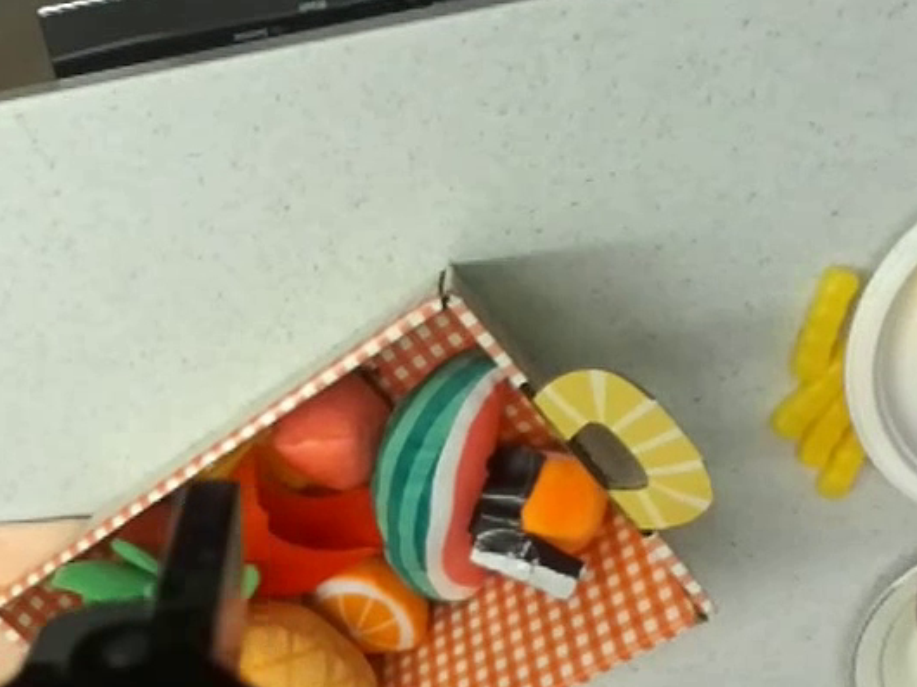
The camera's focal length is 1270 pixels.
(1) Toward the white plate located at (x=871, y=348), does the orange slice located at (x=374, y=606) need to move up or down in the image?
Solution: up
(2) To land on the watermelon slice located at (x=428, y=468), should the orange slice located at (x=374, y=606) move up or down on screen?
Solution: up
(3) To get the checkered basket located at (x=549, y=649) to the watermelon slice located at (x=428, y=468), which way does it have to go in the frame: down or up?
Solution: up
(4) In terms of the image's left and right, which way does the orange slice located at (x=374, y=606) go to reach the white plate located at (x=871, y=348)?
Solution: right
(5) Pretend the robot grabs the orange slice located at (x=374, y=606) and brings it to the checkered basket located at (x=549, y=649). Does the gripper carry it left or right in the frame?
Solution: right
